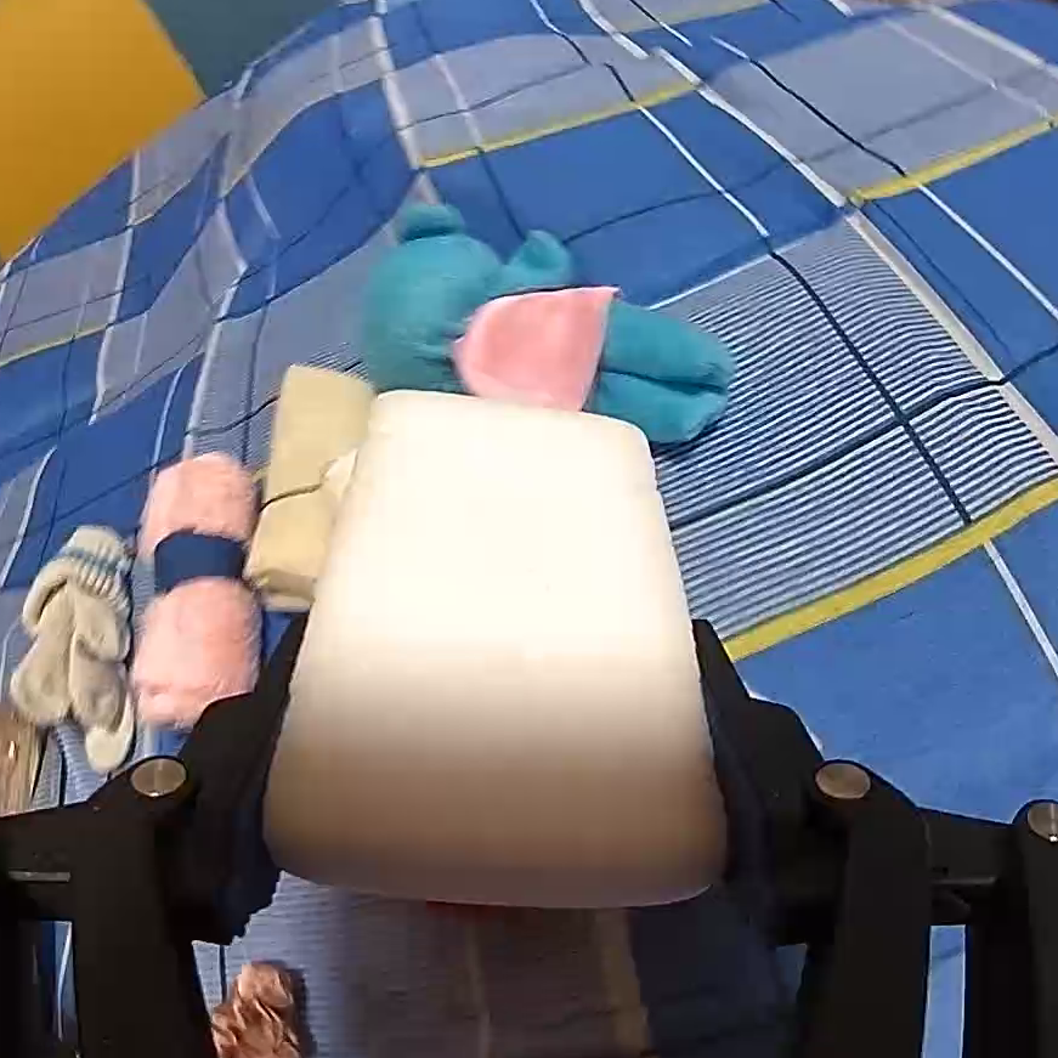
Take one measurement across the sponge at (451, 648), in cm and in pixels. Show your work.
True span: about 5.4 cm
Endpoints: (303, 637), (697, 668)
Apparent span = sqrt((697 - 303)^2 + (668 - 637)^2) = 395 px
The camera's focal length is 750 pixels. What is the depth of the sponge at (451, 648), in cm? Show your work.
Distance = focal length * true span / apparent span = 750 * 5.4 / 395 = 10.3 cm
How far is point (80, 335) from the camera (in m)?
0.61
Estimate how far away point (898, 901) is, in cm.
5.3
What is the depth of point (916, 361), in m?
0.23
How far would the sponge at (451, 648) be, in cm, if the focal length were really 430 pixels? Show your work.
Distance = focal length * true span / apparent span = 430 * 5.4 / 395 = 5.9 cm
